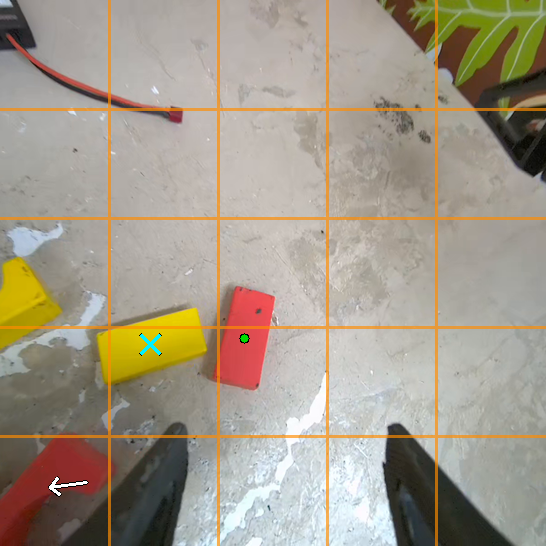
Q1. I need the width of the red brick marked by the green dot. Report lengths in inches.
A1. 1.2 inches

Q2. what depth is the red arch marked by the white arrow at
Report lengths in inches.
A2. 5.3 inches

